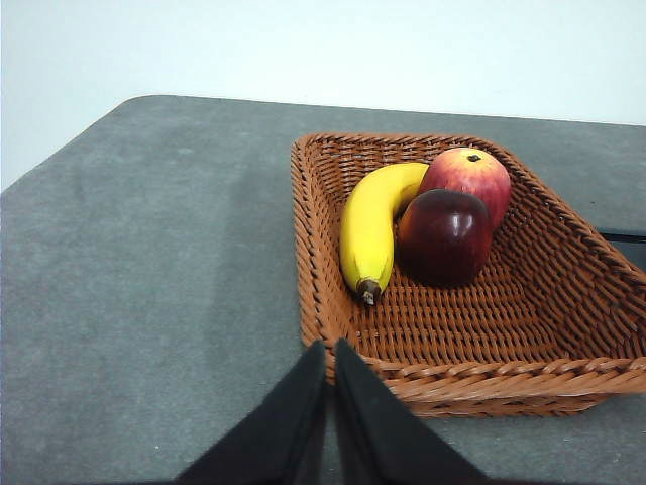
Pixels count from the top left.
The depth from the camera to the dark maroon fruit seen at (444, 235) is 298 mm.
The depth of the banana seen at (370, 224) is 314 mm.
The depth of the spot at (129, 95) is 698 mm.
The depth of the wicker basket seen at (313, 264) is 245 mm.
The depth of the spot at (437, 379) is 203 mm.
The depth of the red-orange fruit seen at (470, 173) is 341 mm.
